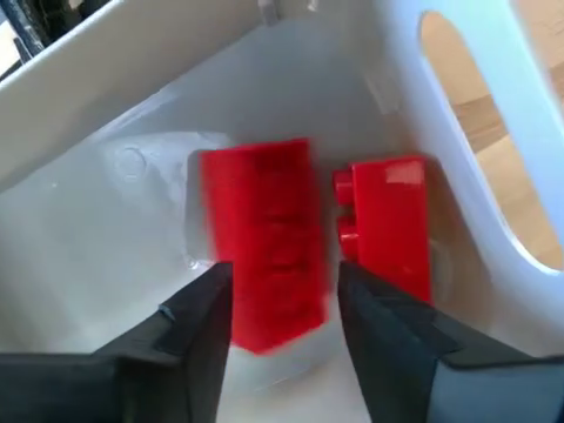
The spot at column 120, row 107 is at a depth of 0.135 meters.
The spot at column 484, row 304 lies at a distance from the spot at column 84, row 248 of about 0.160 meters.
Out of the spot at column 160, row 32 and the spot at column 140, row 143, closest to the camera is the spot at column 160, row 32.
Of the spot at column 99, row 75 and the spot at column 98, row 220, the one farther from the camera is the spot at column 98, row 220.
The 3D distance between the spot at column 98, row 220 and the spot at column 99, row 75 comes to 0.065 meters.
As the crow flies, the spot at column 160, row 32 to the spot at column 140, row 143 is 0.052 meters.
